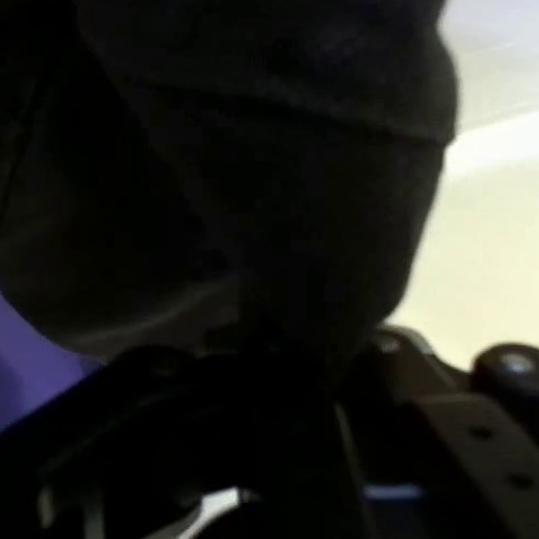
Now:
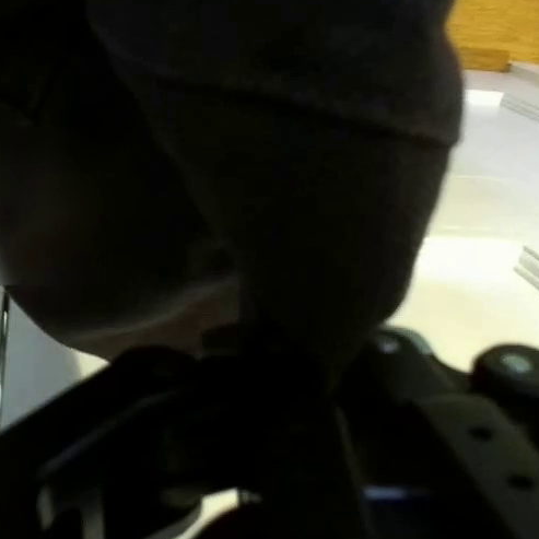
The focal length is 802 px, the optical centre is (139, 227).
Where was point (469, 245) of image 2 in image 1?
[515, 124]
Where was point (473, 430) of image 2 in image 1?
on the gripper
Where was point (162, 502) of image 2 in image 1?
on the gripper
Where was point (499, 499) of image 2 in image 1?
on the gripper
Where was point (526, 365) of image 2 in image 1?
on the gripper
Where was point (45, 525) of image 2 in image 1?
on the gripper
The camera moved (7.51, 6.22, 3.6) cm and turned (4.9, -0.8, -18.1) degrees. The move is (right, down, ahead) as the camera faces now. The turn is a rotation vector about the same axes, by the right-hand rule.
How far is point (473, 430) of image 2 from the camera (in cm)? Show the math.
Match in image 1: it moves with the camera, so can't triangulate
Depth by eye ≈ 9.9 cm
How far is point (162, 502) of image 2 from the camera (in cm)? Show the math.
Match in image 1: it moves with the camera, so can't triangulate
Depth by eye ≈ 12.3 cm
